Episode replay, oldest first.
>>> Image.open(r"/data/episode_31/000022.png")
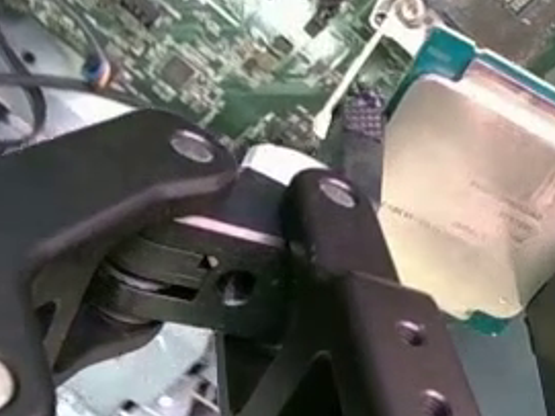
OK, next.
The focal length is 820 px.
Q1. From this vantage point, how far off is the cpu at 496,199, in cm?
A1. around 14.2cm

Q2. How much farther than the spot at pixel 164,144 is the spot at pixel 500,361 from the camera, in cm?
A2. around 21.4cm

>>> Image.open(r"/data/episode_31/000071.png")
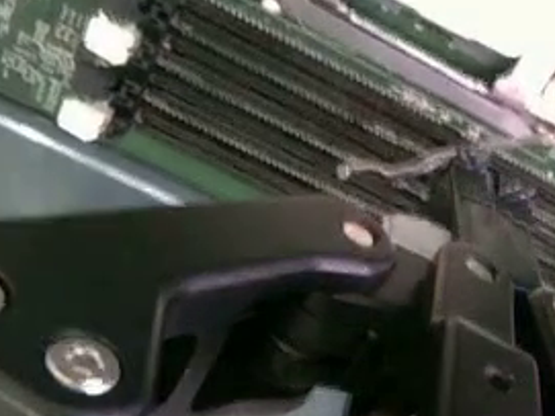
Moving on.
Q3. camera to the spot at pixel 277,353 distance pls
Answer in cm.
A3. around 10.8cm

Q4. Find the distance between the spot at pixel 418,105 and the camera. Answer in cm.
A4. around 19.4cm

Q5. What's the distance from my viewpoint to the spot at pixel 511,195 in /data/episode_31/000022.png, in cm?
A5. around 14.1cm

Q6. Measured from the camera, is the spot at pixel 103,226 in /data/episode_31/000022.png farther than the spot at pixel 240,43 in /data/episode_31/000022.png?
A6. nope

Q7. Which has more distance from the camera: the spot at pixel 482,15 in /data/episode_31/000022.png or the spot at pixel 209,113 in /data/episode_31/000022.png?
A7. the spot at pixel 209,113 in /data/episode_31/000022.png

